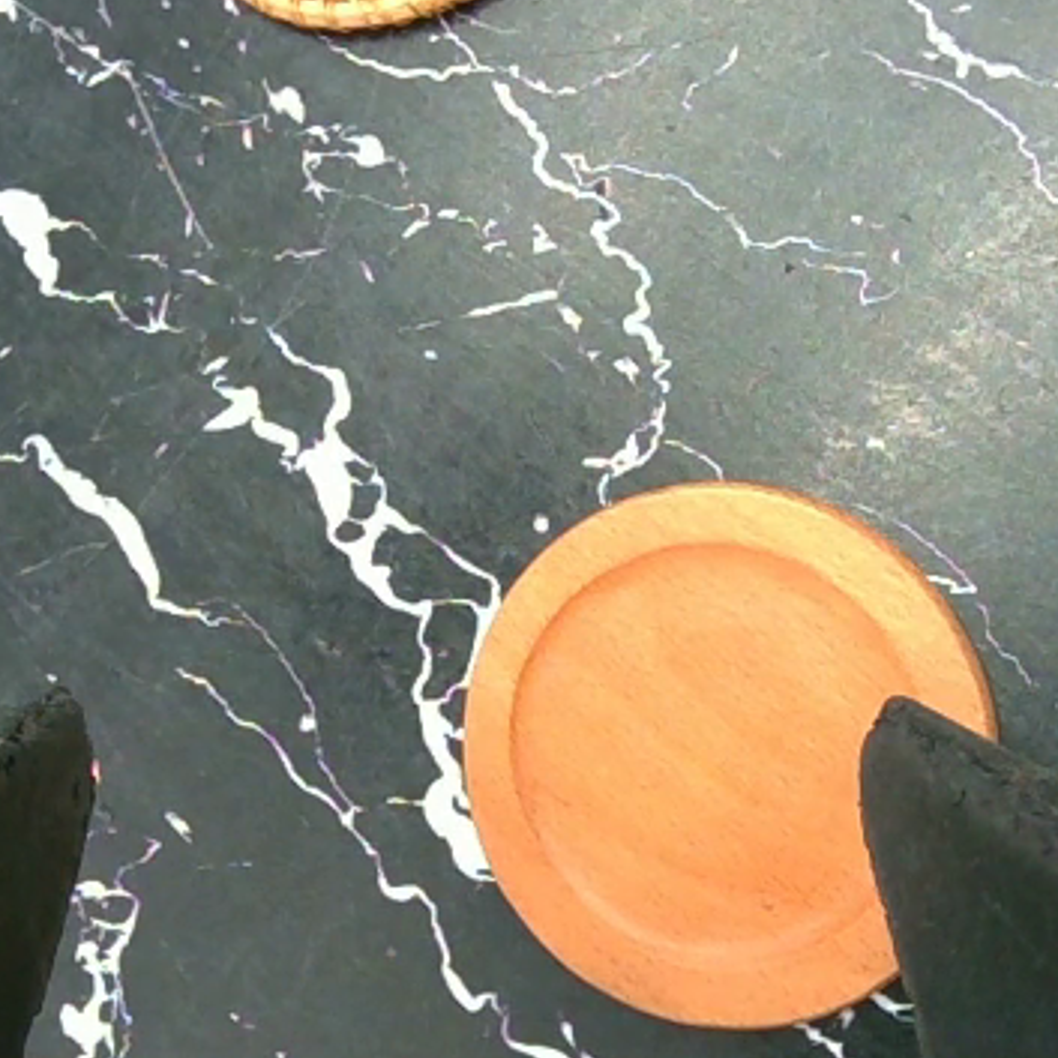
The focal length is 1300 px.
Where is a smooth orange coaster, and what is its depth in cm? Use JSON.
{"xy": [714, 627], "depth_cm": 21.6}
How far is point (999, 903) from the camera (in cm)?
11.1
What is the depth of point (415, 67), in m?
0.249
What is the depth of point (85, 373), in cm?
27.7
